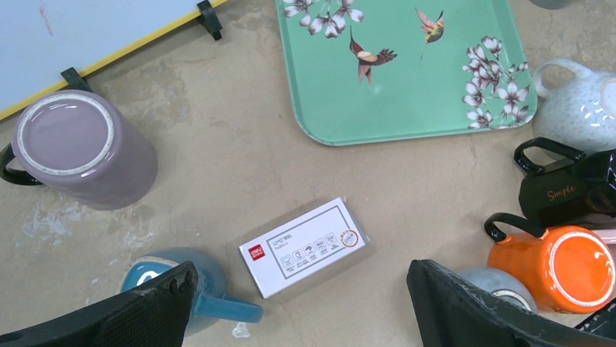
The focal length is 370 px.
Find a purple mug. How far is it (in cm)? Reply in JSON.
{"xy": [80, 148], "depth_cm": 28.8}
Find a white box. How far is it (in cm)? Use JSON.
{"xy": [319, 237], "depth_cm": 35.4}
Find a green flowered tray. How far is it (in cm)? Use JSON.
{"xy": [404, 74], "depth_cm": 44.6}
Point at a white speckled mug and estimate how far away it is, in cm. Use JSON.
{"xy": [589, 118], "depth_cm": 38.7}
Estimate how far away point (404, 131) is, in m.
0.430
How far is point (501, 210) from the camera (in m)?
0.431
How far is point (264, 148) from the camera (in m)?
0.402
